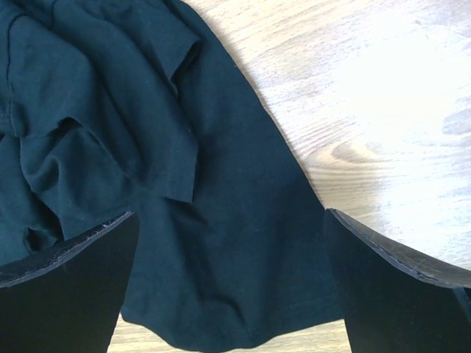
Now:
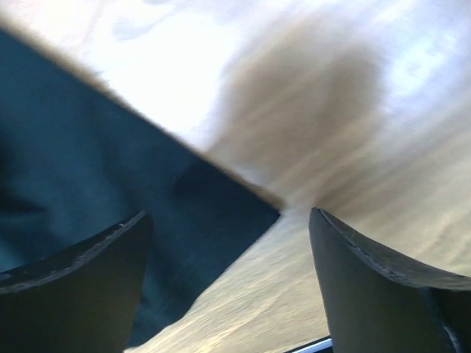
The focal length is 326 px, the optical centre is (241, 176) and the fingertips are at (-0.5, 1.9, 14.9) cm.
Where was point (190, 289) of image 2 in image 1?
[277, 327]
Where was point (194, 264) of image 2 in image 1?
[291, 311]
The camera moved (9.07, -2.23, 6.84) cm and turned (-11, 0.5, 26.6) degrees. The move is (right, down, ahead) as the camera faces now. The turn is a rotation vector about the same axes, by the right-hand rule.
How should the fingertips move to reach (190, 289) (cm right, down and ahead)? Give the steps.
Same point in image 1: (277, 327)
Lens distortion: small
Corrected for the turn = (277, 327) rotated by (11, -0.5, -26.6) degrees = (318, 230)
Shift in x = 318 − 190 = 128 px
Pixels from centre = 318 − 241 = 77 px
Depth = (focal length × move right − pixels from centre × move ahead) / shift = (326 × 9.07 − 77 × 6.84) / 128 = (2956.82 − 526.68) / 128 = 2430.14 / 128 = 19.0 cm
Right of the camera = (x − centre x) × depth / focal length = (190 − 241) × 19.0 / 326 = -3.0 cm
Down from the camera = (y − centre y) × depth / focal length = (289 − 176) × 19.0 / 326 = 6.6 cm
From the fingertips = (right, down, depth) − fingertips = (-3.0, 6.6, 19.0) − (-0.5, 1.9, 14.9) = (-2.5, 4.7, 4.1) cm
If I closed now, would that point be between the fingertips? no
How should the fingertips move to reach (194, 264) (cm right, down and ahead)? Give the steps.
Same point in image 1: (291, 311)
Lens distortion: small
Corrected for the turn = (291, 311) rotated by (11, -0.5, -26.6) degrees = (324, 211)
Shift in x = 324 − 194 = 130 px
Pixels from centre = 324 − 241 = 83 px
Depth = (focal length × move right − pixels from centre × move ahead) / shift = (326 × 9.07 − 83 × 6.84) / 130 = (2956.82 − 567.72) / 130 = 2389.1 / 130 = 18.4 cm
Right of the camera = (x − centre x) × depth / focal length = (194 − 241) × 18.4 / 326 = -2.7 cm
Down from the camera = (y − centre y) × depth / focal length = (264 − 176) × 18.4 / 326 = 5.0 cm
From the fingertips = (right, down, depth) − fingertips = (-2.7, 5.0, 18.4) − (-0.5, 1.9, 14.9) = (-2.2, 3.1, 3.5) cm
If I closed now, would that point be between the fingertips? no
